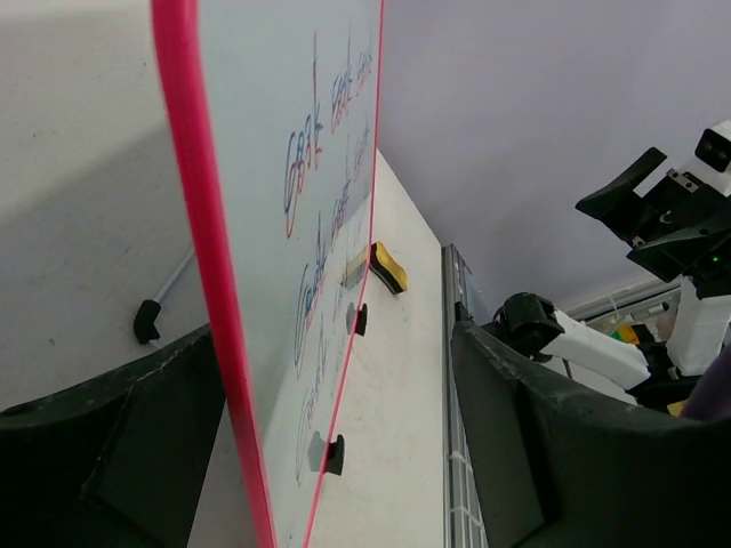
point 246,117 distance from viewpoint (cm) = 10
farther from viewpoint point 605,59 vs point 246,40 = point 605,59
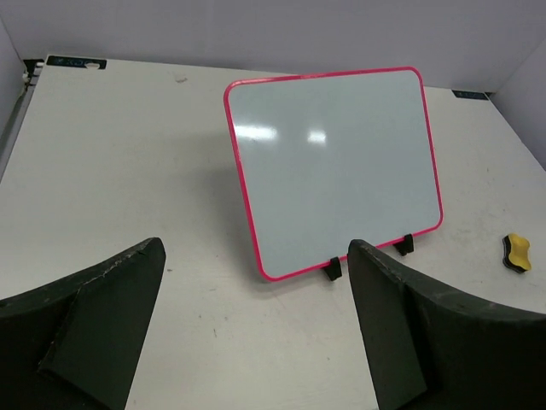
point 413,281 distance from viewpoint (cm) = 9
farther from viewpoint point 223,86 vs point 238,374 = point 223,86
